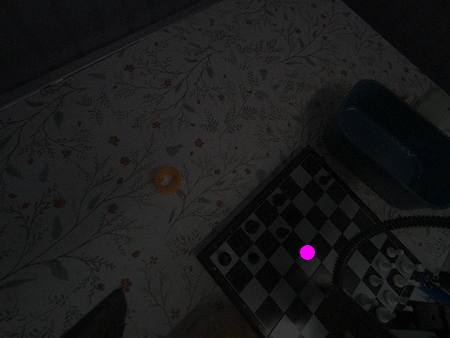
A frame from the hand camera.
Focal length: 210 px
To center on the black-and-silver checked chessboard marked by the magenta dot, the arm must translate right.
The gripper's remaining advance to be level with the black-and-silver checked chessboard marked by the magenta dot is 18.3cm.
